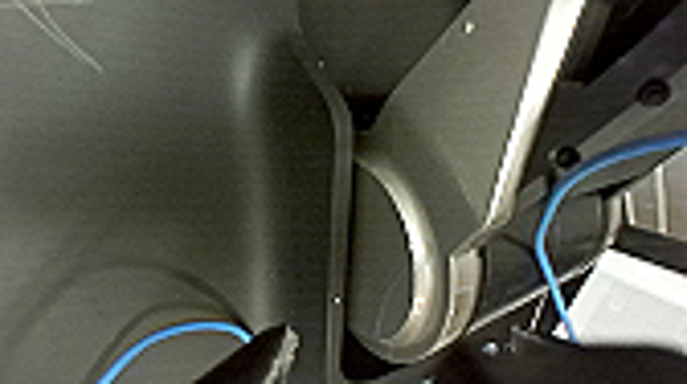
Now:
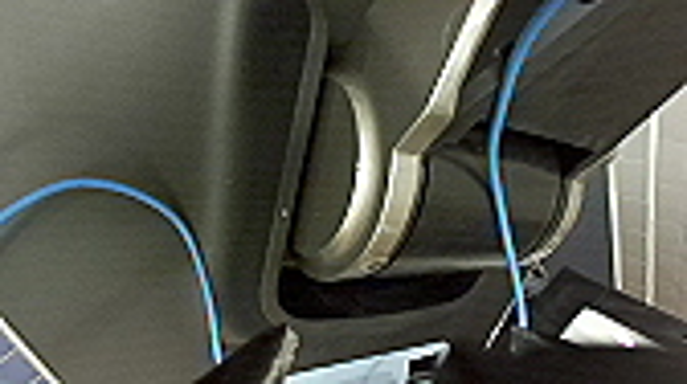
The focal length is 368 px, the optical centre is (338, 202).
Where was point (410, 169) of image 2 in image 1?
[469, 263]
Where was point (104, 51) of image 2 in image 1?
[129, 190]
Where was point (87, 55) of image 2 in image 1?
[114, 199]
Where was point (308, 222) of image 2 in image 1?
[363, 306]
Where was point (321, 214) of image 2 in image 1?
[377, 302]
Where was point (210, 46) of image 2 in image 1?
[230, 149]
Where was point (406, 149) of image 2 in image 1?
[463, 250]
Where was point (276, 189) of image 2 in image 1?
[325, 280]
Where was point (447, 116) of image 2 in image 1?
[504, 216]
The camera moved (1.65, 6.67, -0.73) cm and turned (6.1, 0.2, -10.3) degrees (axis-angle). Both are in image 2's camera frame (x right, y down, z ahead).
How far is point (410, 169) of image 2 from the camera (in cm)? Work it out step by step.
In image 1: (469, 263)
Lens distortion: small
Without the rotation = (469, 263) rotated by (-6.1, -0.2, 10.3) degrees = (454, 327)
Shift in y = 327 - 169 = 158 px
Pixels from centre = 327 - 202 = 125 px
Depth = (focal length * move down - pixels from centre * move ahead) / shift = (368 * 6.67 - 125 * (-0.73)) / 158 = (2454.56 - (-91.25)) / 158 = 2545.81 / 158 = 16.1 cm
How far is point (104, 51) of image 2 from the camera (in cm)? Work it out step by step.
In image 1: (129, 190)
Lens distortion: small
Without the rotation = (129, 190) rotated by (-6.1, -0.2, 10.3) degrees = (130, 192)
Shift in y = 192 - 51 = 141 px
Pixels from centre = 192 - 202 = -10 px
Depth = (focal length * move down - pixels from centre * move ahead) / shift = (368 * 6.67 - (-10) * (-0.73)) / 141 = (2454.56 - 7.3) / 141 = 2447.26 / 141 = 17.4 cm
